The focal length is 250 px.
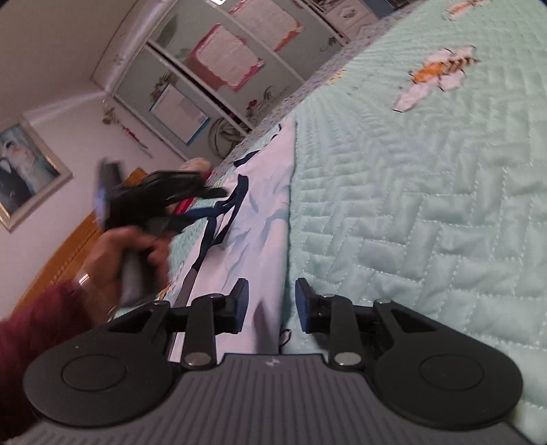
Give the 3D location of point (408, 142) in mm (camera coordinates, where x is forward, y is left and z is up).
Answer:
(165, -100, 61)

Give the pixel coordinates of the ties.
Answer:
(210, 230)

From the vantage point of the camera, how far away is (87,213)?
5.036 ft

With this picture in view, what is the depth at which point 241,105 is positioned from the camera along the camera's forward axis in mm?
2336

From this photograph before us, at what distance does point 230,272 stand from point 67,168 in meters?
2.136

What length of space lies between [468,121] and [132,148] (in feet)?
8.874

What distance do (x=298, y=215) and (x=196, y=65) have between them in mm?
2562

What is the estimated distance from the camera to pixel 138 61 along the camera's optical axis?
6.751ft

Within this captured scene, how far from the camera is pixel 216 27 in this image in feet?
6.067

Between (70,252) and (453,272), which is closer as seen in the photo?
(453,272)

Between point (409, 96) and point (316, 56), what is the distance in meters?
2.287

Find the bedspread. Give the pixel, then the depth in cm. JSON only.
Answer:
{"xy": [410, 222], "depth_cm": 12.1}

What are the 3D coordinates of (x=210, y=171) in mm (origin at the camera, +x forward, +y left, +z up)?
(1829, 477, 394)

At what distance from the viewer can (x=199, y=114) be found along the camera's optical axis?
2418 millimetres

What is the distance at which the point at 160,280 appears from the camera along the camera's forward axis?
0.894ft

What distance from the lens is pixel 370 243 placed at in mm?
136

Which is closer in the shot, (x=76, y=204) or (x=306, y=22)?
(x=76, y=204)

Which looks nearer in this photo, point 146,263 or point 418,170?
point 418,170

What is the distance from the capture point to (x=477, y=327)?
61 millimetres
